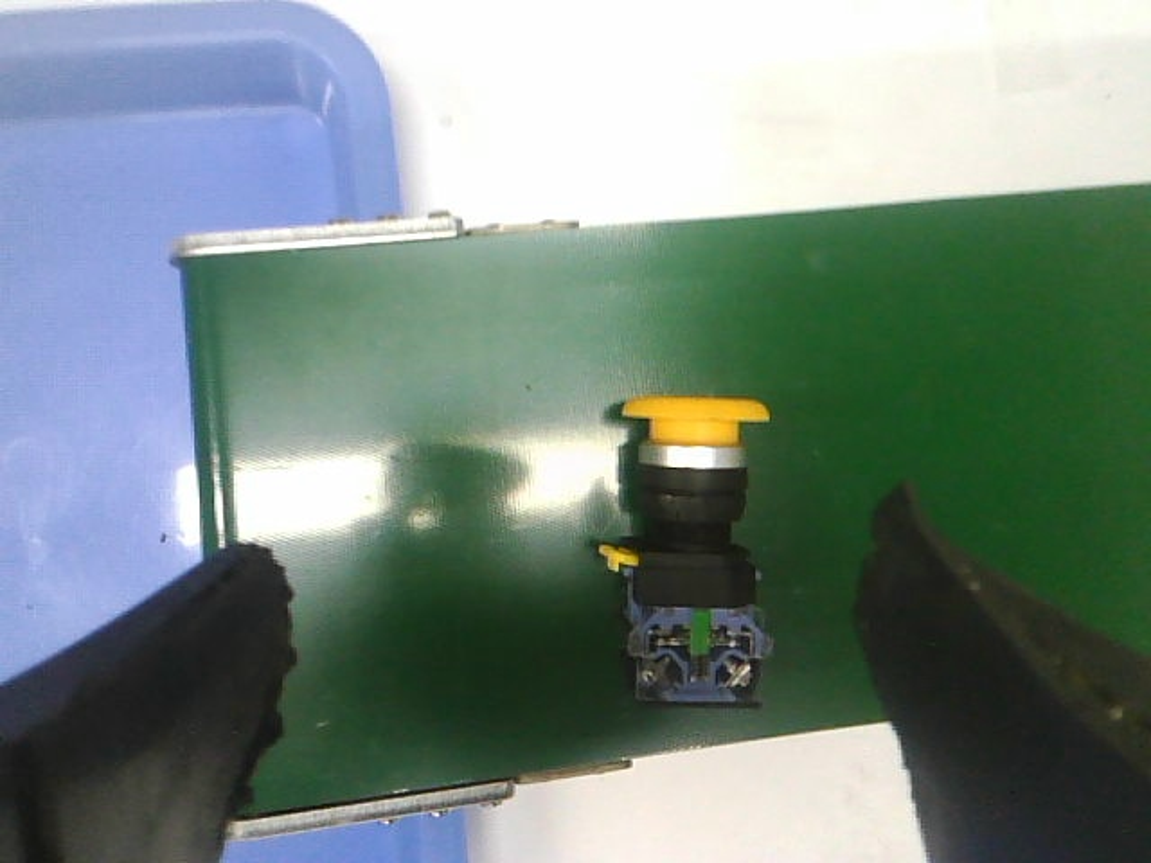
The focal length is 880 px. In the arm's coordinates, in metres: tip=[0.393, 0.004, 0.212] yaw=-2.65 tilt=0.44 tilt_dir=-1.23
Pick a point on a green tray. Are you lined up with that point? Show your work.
Green tray: at (409, 427)
Going straight down, the gripper lands at: (527, 551)
Error right in the picture ~ -0.033 m
Error up in the picture ~ 0.032 m
Picture right, in the arm's axes = (cos(yaw), sin(yaw)) = (cos(-2.65), sin(-2.65)) = (-0.882, -0.472)
Picture up, in the arm's axes = (-sin(yaw), cos(yaw)) = (0.472, -0.882)
Move = error right * picture right + error up * picture up = -0.033 * (-0.882, -0.472) + 0.032 * (0.472, -0.882) = (0.044, -0.013) m
Goal = tip + move = (0.393, 0.004) + (0.044, -0.013) = (0.437, -0.009) m
Length of the move = sqrt(0.044**2 + (-0.013)**2) = 0.046 m
Lined up (within 0.02 m)? 0.046 >= 0.02, so no
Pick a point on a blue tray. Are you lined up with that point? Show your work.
Blue tray: at (157, 124)
Going straight down, the gripper lands at: (527, 551)
Error right in the picture ~ -0.123 m
Error up in the picture ~ 0.129 m
Picture right, in the arm's axes = (cos(yaw), sin(yaw)) = (cos(-2.65), sin(-2.65)) = (-0.882, -0.472)
Picture up, in the arm's axes = (-sin(yaw), cos(yaw)) = (0.472, -0.882)
Move = error right * picture right + error up * picture up = -0.123 * (-0.882, -0.472) + 0.129 * (0.472, -0.882) = (0.169, -0.056) m
Goal = tip + move = (0.393, 0.004) + (0.169, -0.056) = (0.562, -0.052) m
Length of the move = sqrt(0.169**2 + (-0.056)**2) = 0.178 m
Lined up (within 0.02 m)? 0.178 >= 0.02, so no
